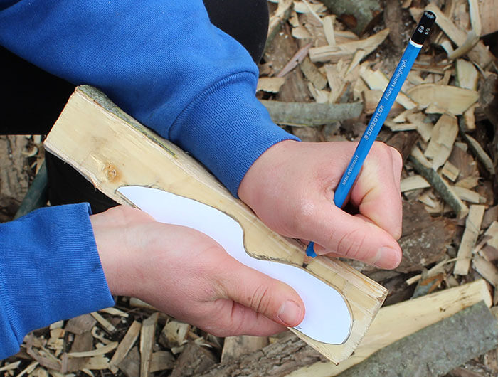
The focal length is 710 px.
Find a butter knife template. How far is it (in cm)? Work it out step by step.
Pixel: (230, 239)
Opposite edges: (119, 188), (350, 326)
Span in the image = √((350 - 119)² + (326 - 188)²) = 269 px
Actual span ≈ 17.1 cm
Depth = focal length × actual span / span in the image = 710 × 17.1 / 269 = 45.1 cm
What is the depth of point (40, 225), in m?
0.410
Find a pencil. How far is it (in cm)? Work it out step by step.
Pixel: (379, 115)
Opposite edges: (304, 267), (430, 13)
Span in the image = √((430 - 304)² + (267 - 13)²) = 284 px
Actual span ≈ 15.5 cm
Depth = focal length × actual span / span in the image = 710 × 15.5 / 284 = 38.8 cm
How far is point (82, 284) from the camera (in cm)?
40.5
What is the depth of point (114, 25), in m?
0.452
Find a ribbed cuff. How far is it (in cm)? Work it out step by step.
Pixel: (228, 129)
Opposite edges: (212, 171), (247, 72)
Span in the image = √((247 - 212)² + (171 - 72)²) = 105 px
Actual span ≈ 6.9 cm
Depth = focal length × actual span / span in the image = 710 × 6.9 / 105 = 46.7 cm
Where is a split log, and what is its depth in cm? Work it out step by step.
Pixel: (195, 183)
Opposite edges: (65, 112), (375, 314)
Span in the image = √((375 - 65)² + (314 - 112)²) = 370 px
Actual span ≈ 23.9 cm
Depth = focal length × actual span / span in the image = 710 × 23.9 / 370 = 45.9 cm
